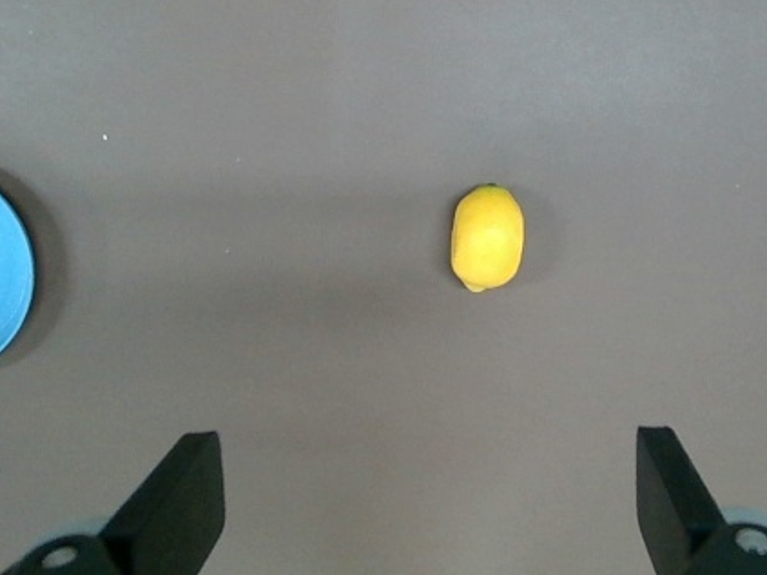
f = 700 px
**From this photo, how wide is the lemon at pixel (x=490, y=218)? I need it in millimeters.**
57 mm.

